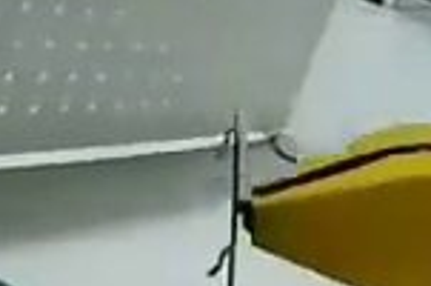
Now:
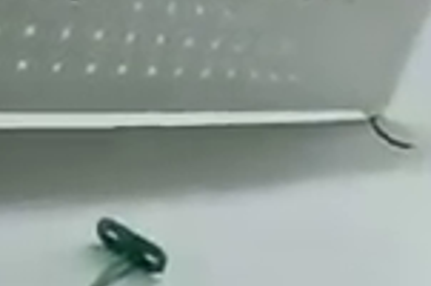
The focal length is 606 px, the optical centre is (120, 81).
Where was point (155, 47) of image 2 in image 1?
[38, 84]
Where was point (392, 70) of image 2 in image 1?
[291, 86]
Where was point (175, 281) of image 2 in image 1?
out of view
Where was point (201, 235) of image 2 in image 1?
[89, 280]
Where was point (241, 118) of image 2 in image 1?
[132, 149]
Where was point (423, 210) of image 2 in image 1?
hidden
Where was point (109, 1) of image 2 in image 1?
out of view
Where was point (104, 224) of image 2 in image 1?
out of view
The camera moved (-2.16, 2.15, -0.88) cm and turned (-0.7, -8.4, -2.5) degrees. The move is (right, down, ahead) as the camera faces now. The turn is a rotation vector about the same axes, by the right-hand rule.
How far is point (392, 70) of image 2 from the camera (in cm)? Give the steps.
Same point in image 1: (291, 86)
Lens distortion: too large to triangulate
Depth by eye ~ 59.4 cm
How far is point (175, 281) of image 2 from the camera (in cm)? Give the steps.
Same point in image 1: out of view, so can't triangulate
Depth by eye ~ 32.5 cm
